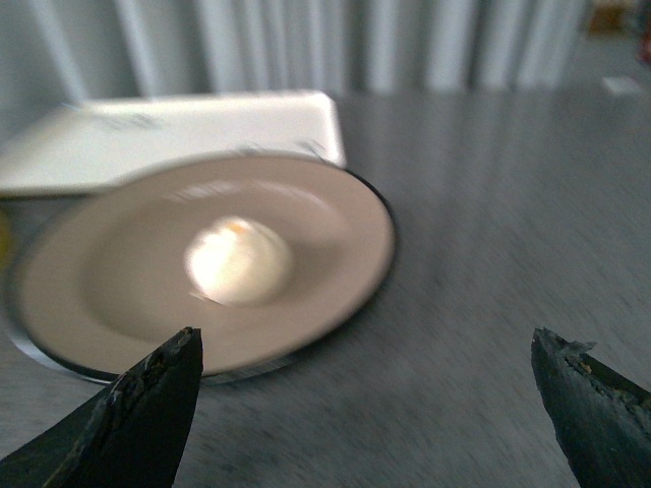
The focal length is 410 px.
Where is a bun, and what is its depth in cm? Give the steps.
Position in the image: (239, 262)
Endpoints: (206, 230), (273, 297)
Apparent size = sqrt((273 - 206)^2 + (297 - 230)^2) = 95 px
Physical size ≈ 5.4 cm
Distance = focal length * physical size / apparent size = 410 * 5.4 / 95 = 23.3 cm
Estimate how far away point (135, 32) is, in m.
0.57
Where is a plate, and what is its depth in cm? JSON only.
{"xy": [326, 225], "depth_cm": 27.4}
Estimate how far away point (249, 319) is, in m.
0.23
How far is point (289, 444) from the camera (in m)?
0.19
